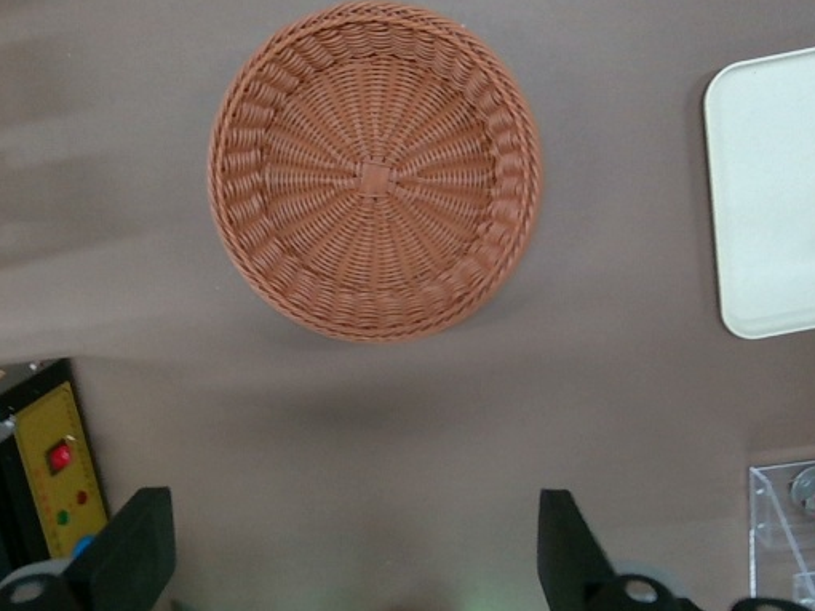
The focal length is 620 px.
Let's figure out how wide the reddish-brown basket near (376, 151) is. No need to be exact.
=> approx. 29 cm
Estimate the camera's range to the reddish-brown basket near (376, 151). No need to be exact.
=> approx. 58 cm
